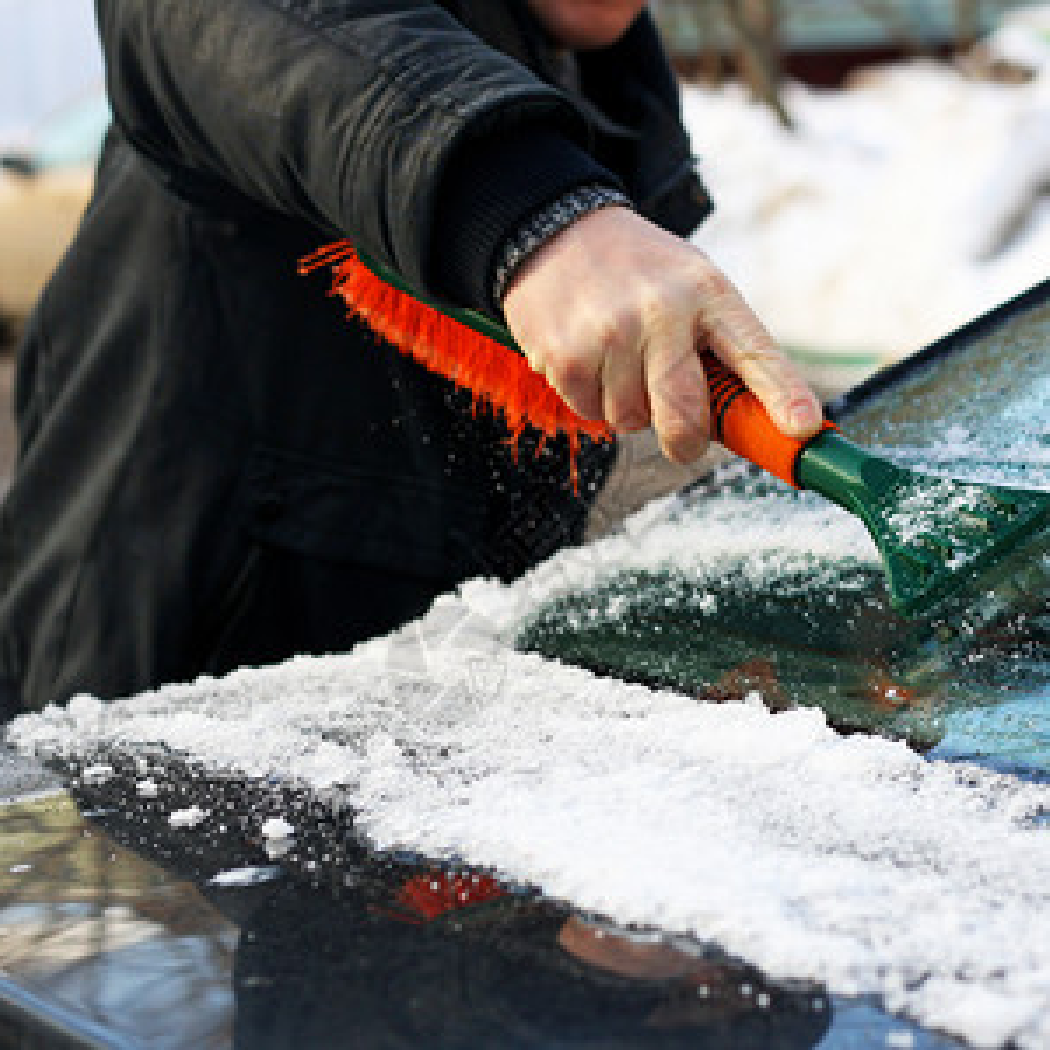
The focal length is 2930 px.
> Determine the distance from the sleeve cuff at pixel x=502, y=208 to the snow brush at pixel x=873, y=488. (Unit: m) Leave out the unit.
0.20
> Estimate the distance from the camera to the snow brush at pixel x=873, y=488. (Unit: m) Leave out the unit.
1.22
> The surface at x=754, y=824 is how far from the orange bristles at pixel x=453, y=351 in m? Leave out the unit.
0.40
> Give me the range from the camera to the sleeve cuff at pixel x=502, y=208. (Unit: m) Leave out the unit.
1.25
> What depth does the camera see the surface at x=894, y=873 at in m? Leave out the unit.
1.05
